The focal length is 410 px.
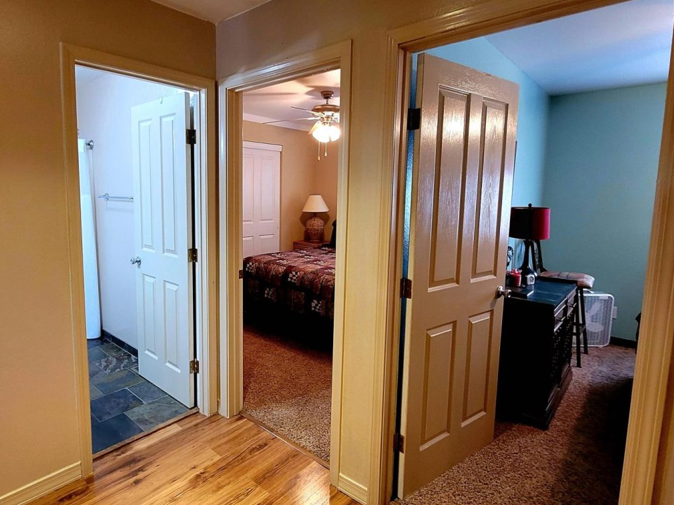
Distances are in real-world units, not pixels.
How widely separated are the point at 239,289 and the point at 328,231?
399 cm

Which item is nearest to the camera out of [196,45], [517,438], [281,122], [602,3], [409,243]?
[602,3]

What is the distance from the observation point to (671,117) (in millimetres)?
1165

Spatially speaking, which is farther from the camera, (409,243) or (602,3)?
(409,243)

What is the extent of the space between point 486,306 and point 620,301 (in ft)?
9.42

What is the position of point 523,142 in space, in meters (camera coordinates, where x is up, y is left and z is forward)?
(0.96, -1.56, 3.67)

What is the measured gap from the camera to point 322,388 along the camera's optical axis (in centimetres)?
307

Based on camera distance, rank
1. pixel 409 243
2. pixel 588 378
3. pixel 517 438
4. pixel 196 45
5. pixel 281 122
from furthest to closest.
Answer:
pixel 281 122 > pixel 588 378 > pixel 517 438 > pixel 196 45 > pixel 409 243

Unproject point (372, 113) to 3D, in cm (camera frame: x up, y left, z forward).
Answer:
(58, -14, 171)

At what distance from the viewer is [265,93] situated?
3953 mm

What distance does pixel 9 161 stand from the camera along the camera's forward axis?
1530mm

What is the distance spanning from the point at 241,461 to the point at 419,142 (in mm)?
1846

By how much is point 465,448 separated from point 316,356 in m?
1.63

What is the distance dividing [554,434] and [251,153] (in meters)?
4.41

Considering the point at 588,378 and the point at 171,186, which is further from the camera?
the point at 588,378

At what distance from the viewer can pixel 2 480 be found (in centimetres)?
167

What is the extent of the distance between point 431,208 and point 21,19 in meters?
1.90

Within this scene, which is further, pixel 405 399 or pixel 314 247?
pixel 314 247

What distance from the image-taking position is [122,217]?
10.6ft

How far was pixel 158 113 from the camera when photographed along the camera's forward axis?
8.23ft

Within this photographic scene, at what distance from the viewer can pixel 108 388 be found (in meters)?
2.80

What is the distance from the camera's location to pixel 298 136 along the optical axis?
6140mm

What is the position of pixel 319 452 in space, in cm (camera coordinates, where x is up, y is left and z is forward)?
(-110, 11, 231)
